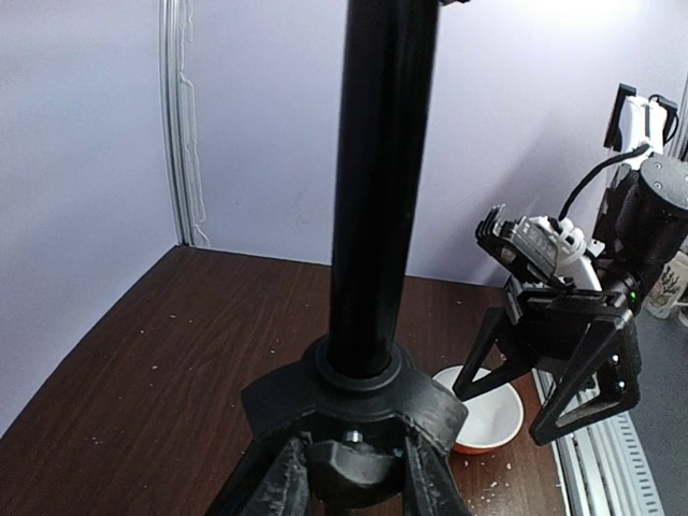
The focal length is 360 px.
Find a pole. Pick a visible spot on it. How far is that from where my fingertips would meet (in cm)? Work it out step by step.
Where the fingertips would meet: pixel (357, 453), depth ≈ 9.3 cm
Pole: pixel (390, 32), depth ≈ 5.3 cm
Ahead = object depth - fingertip depth = 5.3 - 9.3 = -4.0 cm
Right of the fingertips ≈ 0.5 cm
Down from the fingertips ≈ -9.2 cm
Straight-line distance = √(ahead² + right² + down²) = √((-4.0)² + 0.5² + (-9.2)²) = 10.0 cm
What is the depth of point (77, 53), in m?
0.363
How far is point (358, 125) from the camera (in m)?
0.062
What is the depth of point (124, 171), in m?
0.538
